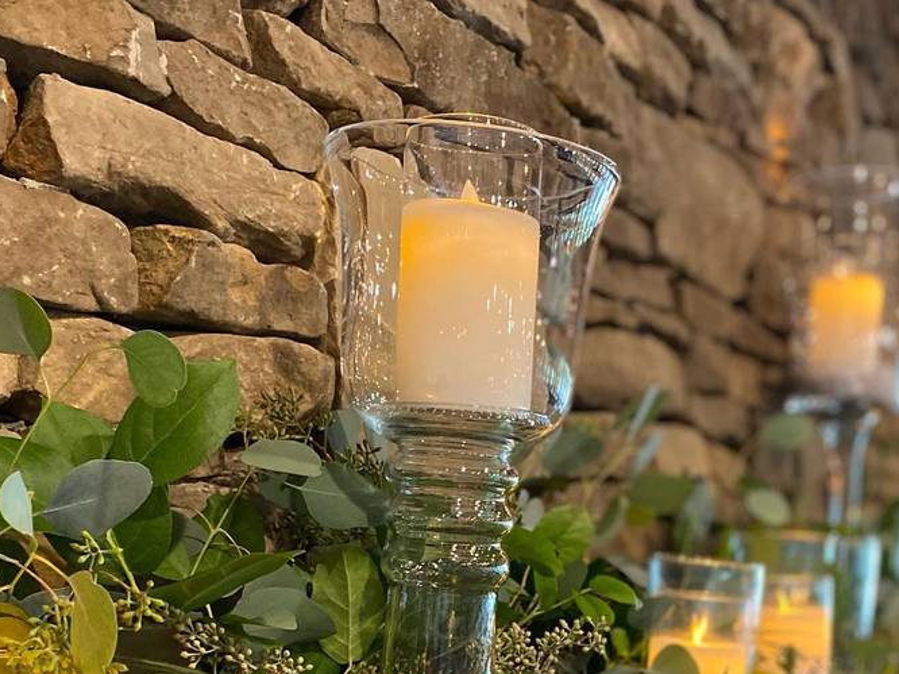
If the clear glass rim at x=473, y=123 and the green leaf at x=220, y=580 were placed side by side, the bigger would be the clear glass rim.
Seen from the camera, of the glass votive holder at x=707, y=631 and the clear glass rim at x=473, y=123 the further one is the glass votive holder.
